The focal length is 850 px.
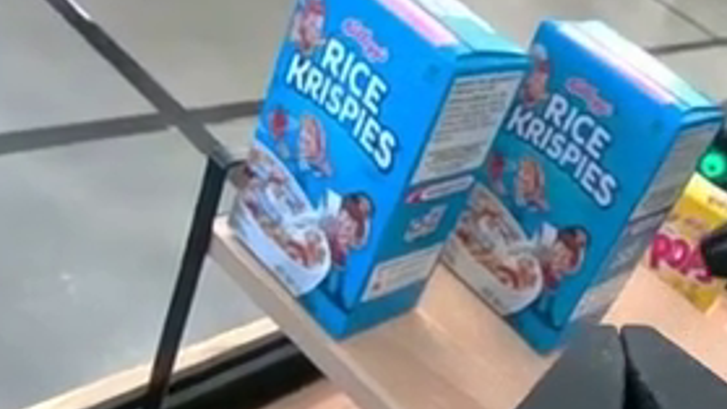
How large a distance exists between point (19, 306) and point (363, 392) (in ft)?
4.882

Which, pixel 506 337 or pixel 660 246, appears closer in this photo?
pixel 506 337

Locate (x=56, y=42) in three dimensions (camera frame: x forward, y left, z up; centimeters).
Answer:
(243.7, 77.8, 42.2)

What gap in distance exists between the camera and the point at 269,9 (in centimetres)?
304.6

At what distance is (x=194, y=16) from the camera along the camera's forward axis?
110.59 inches

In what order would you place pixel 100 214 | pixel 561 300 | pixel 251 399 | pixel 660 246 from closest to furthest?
pixel 561 300 → pixel 251 399 → pixel 660 246 → pixel 100 214

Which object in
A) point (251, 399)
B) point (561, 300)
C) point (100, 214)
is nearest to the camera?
point (561, 300)

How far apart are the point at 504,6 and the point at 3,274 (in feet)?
8.115

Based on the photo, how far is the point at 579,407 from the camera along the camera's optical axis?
0.077m

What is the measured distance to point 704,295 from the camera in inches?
23.80

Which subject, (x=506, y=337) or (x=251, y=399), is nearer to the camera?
(x=506, y=337)

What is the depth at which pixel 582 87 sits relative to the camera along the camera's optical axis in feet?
1.014

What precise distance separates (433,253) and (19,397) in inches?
52.94

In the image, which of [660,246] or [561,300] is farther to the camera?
[660,246]

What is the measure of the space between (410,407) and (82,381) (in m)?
1.366

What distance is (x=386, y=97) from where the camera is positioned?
0.280 metres

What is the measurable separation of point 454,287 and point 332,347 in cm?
7.3

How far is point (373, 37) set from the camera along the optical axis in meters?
0.281

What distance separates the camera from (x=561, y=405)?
0.255ft

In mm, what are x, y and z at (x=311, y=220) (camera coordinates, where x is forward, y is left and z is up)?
(319, 17, -6)

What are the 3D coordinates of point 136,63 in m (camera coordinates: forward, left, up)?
(2.482, 0.592, 0.381)

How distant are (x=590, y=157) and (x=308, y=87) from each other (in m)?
0.106

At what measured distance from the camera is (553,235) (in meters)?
0.333
